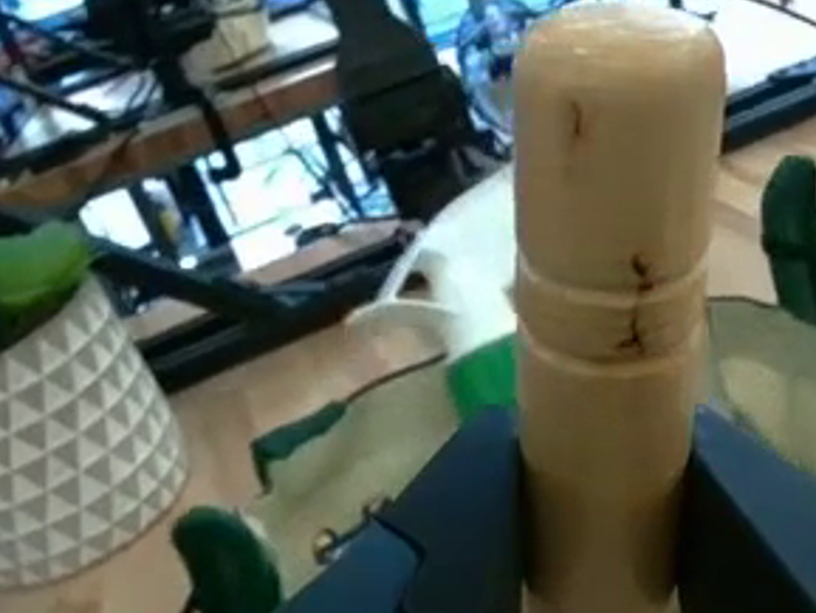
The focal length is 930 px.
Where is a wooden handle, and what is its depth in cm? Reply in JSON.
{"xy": [619, 63], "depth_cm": 7.0}
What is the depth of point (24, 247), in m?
0.469
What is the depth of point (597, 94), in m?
0.071
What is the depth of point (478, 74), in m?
3.426
